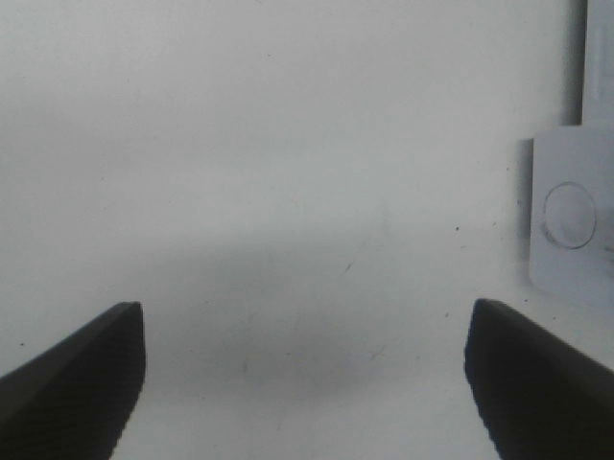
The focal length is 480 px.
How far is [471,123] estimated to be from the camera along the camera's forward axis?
293mm

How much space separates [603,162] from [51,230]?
11.00 inches

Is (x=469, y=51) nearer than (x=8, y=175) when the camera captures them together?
No

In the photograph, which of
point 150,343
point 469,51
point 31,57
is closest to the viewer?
point 31,57

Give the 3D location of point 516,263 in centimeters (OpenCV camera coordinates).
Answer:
(13.8, 3.4, 31.7)

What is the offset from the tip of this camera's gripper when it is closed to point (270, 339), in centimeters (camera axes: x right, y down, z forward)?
(-2.1, 4.2, 15.3)

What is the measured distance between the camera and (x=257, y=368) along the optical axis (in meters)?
0.274

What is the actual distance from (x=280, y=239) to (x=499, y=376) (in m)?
0.173

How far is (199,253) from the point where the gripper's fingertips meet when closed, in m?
0.147

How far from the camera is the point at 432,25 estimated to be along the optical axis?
10.94 inches

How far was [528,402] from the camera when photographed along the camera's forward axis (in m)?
0.094

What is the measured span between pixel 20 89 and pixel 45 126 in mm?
19

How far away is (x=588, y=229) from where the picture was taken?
0.858ft

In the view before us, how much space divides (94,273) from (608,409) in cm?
22.8

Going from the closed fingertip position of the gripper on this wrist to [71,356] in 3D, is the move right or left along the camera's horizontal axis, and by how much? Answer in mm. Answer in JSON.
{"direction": "left", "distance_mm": 43}

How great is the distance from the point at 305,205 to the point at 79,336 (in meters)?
0.181

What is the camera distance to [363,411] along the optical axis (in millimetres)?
298

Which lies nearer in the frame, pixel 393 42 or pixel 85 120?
pixel 85 120

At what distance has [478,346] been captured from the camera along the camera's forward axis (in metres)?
0.115

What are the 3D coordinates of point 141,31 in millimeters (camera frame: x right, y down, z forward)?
(-80, -88, 235)

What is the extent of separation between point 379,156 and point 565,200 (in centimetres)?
10.8

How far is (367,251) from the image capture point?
0.284 metres

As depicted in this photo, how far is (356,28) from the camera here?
26.5 cm

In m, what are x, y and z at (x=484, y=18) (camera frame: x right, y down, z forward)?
(0.106, -0.114, 0.287)

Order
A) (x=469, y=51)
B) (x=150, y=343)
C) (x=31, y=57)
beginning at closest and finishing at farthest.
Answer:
(x=31, y=57)
(x=150, y=343)
(x=469, y=51)

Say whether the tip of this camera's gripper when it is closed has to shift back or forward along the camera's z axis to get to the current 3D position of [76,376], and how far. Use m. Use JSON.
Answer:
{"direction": "back", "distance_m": 0.034}
